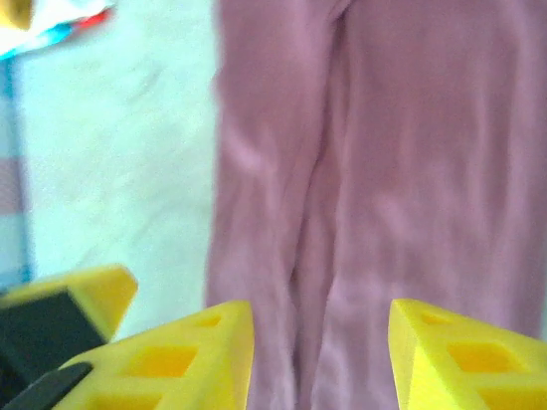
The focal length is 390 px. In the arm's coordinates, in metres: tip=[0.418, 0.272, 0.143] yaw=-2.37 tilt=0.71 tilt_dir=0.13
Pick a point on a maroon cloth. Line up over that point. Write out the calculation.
Maroon cloth: at (399, 79)
Spot straight below the gripper: (462, 229)
Error right in the image ≈ -0.032 m
Error up in the image ≈ 0.077 m
Image right, in the arm's axes = (cos(yaw), sin(yaw)) = (cos(-2.37), sin(-2.37)) = (-0.717, -0.697)
Image up, in the arm's axes = (-sin(yaw), cos(yaw)) = (0.697, -0.717)
Move = error right × image right + error up × image up = -0.032 × (-0.717, -0.697) + 0.077 × (0.697, -0.717) = (0.077, -0.033) m
Target = tip + move = (0.418, 0.272) + (0.077, -0.033) = (0.495, 0.239) m
Distance to move = √(0.077² + (-0.033)²) = 0.084 m
Lined up before moving (within 0.02 m)? 0.084 ≥ 0.02, so no
